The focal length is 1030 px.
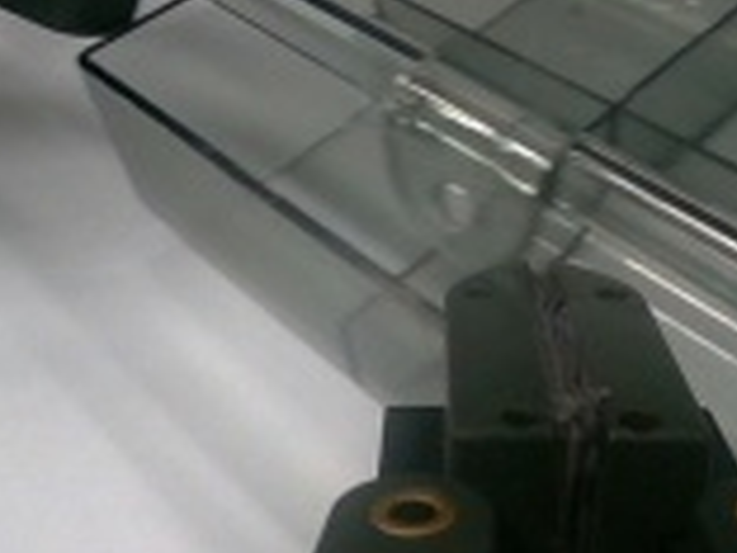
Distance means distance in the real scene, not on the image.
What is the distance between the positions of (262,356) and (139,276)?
0.111 feet

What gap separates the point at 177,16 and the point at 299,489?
8.0 centimetres

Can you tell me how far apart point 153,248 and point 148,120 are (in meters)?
0.049

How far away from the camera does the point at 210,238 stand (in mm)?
175

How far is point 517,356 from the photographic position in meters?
0.085

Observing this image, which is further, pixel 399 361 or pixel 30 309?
pixel 30 309

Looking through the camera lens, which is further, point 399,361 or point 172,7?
point 172,7

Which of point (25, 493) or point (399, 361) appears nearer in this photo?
point (399, 361)

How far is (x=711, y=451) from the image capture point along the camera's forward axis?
7.4 centimetres

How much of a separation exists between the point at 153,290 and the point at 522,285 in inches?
4.38

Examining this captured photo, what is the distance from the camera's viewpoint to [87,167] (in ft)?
0.731

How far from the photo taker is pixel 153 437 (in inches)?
6.77

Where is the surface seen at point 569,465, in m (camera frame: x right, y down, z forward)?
(0.015, 0.014, 0.075)

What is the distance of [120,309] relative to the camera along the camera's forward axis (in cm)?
19.3

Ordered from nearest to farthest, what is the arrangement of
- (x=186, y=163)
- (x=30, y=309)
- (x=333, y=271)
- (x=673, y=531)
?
(x=673, y=531)
(x=333, y=271)
(x=186, y=163)
(x=30, y=309)

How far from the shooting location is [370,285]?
114mm

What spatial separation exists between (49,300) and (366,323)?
0.085 meters

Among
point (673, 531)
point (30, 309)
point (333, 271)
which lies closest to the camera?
point (673, 531)

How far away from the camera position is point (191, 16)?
0.175 metres

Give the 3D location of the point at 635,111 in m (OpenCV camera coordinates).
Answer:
(0.045, -0.028, 0.173)

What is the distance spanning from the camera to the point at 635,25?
224 mm

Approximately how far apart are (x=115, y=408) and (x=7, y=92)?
10.4cm

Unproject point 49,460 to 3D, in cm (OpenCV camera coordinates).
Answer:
(-5.2, 3.0, 17.2)
